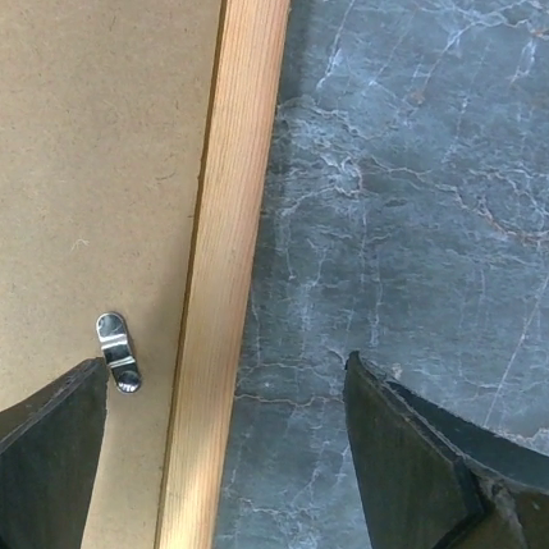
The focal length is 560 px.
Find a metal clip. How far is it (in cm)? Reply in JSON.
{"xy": [114, 338], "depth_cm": 15.8}
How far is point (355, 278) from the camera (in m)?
0.162
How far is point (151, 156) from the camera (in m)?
0.155
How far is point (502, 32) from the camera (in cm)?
15.1
